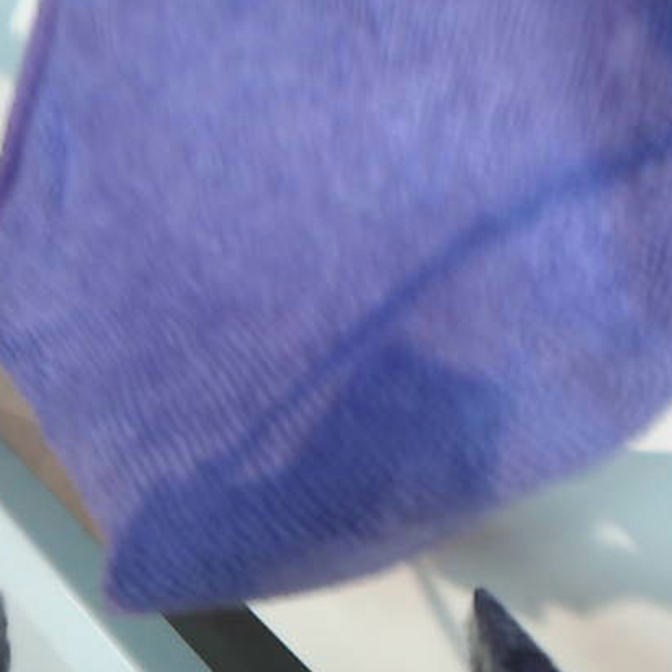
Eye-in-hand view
Q1. In the end effector's frame, what is the left/right and up/down move toward the cloth at pixel 378,211 in inches? Number only. Count right and up as positive.
A1. (+1, +1)

